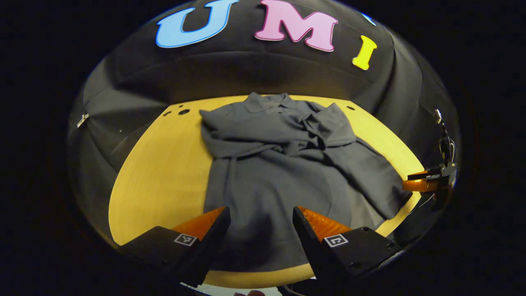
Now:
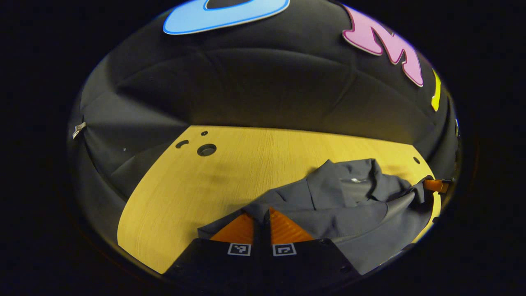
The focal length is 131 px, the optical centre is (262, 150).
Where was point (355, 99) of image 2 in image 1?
[270, 70]
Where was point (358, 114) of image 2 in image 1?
[276, 78]
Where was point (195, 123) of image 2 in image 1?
[173, 102]
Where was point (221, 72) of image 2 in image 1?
[190, 68]
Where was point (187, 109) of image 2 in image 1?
[168, 93]
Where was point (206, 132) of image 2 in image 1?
[180, 107]
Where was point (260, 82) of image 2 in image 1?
[211, 70]
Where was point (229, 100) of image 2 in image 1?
[194, 83]
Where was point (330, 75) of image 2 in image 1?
[249, 60]
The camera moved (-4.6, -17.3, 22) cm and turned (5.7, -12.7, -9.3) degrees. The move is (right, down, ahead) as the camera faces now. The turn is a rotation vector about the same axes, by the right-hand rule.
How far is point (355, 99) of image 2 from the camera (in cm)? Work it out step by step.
In image 1: (270, 70)
Lens distortion: too large to triangulate
Estimated depth ≈ 26.1 cm
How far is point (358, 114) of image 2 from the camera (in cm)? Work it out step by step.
In image 1: (276, 78)
Lens distortion: too large to triangulate
Estimated depth ≈ 29.5 cm
